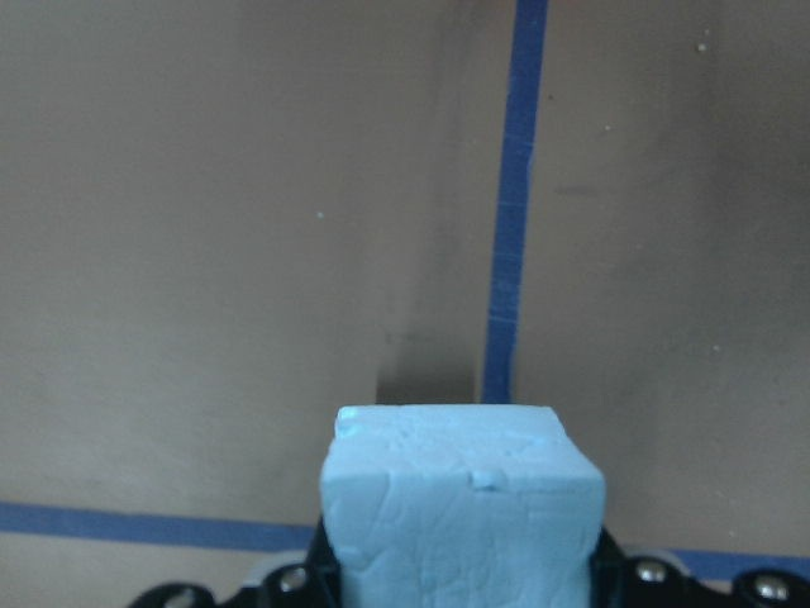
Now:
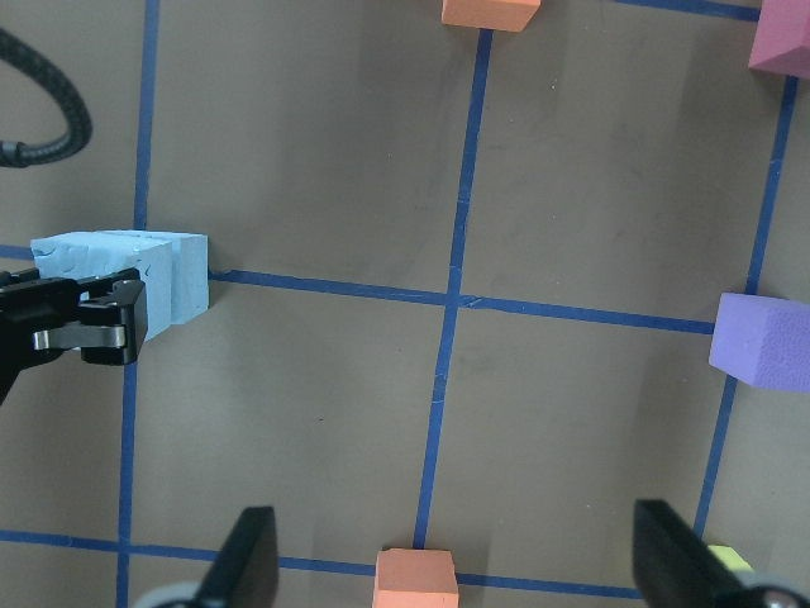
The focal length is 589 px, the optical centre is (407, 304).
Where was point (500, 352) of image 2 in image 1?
out of view
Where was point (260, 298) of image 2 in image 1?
[19, 558]
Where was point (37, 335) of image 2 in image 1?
moved
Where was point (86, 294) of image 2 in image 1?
moved
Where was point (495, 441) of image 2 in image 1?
out of view
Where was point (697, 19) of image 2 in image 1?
out of view
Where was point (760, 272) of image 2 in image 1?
out of view
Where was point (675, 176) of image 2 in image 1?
out of view
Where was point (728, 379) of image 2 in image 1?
out of view
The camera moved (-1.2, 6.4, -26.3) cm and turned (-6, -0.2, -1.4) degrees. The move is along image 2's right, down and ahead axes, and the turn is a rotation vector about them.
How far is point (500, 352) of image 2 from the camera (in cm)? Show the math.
Same point in image 1: out of view, so can't triangulate
Estimated depth ≈ 47.2 cm
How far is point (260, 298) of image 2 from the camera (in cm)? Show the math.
Same point in image 1: (19, 558)
Lens distortion: small
Corrected for the turn = (19, 558) rotated by (6, 0.2, 1.4) degrees = (31, 478)
Shift in x = 31 − 260 = -229 px
Pixels from centre = 31 − 407 = -376 px
Depth = (focal length × move right − pixels from centre × move ahead) / shift = (589 × (-1.2) − (-376) × (-26.3)) / (-229) = (-706.8 − 9888.8) / (-229) = -10595.6 / (-229) = 46.3 cm
